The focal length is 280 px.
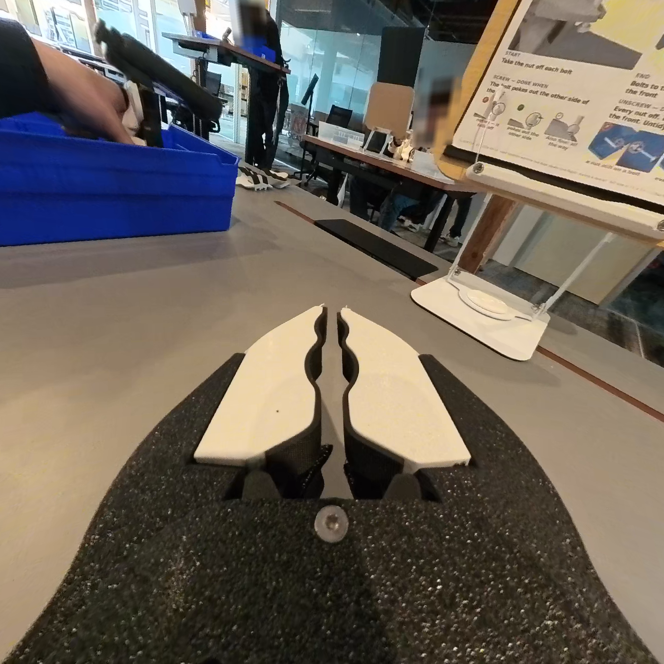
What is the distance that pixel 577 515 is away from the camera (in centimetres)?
19.0

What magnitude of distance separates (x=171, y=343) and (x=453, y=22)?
17.648 ft

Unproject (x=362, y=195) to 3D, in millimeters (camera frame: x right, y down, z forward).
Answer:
(243, -1083, 2212)

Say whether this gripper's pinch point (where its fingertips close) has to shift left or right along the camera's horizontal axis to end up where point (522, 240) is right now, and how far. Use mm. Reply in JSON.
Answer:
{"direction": "right", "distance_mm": 2165}

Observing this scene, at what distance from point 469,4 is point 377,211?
133.22 inches

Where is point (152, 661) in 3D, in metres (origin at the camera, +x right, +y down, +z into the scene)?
(-0.023, 0.042, 0.035)

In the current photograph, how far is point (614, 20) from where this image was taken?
28.4 centimetres

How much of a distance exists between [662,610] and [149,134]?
58.6cm

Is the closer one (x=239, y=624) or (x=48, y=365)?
(x=239, y=624)

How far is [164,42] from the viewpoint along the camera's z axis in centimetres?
459.8

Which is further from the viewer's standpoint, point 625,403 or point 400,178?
point 400,178

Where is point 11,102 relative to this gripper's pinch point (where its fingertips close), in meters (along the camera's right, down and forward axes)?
(-0.299, -0.203, 0.117)

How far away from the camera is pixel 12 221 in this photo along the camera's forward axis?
265 millimetres

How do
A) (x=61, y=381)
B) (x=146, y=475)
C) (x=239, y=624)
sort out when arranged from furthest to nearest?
(x=61, y=381), (x=146, y=475), (x=239, y=624)

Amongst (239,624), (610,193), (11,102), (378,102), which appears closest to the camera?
(239,624)

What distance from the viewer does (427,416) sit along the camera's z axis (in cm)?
7.3

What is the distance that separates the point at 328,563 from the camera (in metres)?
0.044

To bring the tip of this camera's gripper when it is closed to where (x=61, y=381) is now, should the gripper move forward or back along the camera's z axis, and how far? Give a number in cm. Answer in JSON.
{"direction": "forward", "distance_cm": 3.7}

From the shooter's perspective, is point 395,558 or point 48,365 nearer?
point 395,558

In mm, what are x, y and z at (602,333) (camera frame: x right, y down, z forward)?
(2298, 10, 2362)

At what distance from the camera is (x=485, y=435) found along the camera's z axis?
6.8 cm

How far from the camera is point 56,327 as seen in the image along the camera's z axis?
21.2 cm

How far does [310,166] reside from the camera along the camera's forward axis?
4.535m

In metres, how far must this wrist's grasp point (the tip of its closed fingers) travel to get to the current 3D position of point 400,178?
1.906

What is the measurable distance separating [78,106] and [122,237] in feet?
0.430

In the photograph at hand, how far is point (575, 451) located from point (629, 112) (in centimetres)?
34.8

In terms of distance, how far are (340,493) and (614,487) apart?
22.3 centimetres
